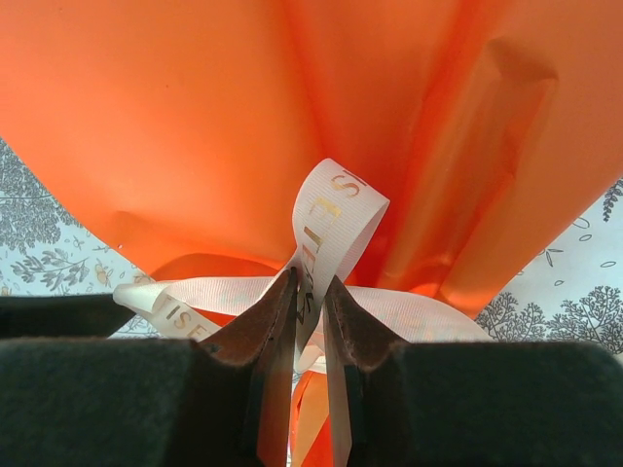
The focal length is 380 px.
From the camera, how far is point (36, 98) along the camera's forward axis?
0.109 meters

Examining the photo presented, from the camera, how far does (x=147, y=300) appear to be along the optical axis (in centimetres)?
15.9

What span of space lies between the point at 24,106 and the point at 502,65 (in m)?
0.143

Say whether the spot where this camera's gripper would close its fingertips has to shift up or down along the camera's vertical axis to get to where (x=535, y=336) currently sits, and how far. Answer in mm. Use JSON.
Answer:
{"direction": "down", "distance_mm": 34}

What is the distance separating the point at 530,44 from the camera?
0.110 m

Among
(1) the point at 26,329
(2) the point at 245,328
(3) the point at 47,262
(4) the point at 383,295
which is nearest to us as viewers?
(2) the point at 245,328

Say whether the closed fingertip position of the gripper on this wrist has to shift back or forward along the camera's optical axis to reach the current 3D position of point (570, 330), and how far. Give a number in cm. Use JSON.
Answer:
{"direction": "forward", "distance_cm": 3.6}

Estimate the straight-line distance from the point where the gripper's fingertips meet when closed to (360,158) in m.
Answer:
0.057

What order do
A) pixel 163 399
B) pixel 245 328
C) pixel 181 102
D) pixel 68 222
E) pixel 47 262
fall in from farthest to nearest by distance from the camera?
pixel 47 262 > pixel 68 222 > pixel 181 102 > pixel 245 328 > pixel 163 399

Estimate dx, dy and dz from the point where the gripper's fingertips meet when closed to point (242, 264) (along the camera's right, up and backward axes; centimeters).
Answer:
(-2.6, 0.7, -0.1)

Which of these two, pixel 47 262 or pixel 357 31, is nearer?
pixel 357 31

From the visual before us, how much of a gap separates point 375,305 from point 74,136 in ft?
0.375

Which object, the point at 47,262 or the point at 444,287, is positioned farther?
the point at 47,262

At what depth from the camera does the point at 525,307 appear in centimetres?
19.1

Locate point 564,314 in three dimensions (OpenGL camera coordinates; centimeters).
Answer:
(12.2, -4.0, -18.5)

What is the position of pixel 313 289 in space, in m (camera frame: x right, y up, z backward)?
(0.000, -0.020, -0.135)

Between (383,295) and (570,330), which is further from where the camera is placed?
(570,330)

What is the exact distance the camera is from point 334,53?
0.496 feet

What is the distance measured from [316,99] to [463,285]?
0.093 m

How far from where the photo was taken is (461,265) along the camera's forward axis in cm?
14.3

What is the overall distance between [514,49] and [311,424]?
17.8 cm

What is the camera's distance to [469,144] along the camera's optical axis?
0.424 feet

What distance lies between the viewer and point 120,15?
3.92 inches

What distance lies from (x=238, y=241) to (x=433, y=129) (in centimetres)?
8.1

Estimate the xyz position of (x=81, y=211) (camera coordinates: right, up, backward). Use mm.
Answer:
(-79, 7, -130)

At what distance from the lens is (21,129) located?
114 millimetres

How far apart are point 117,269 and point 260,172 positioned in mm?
228
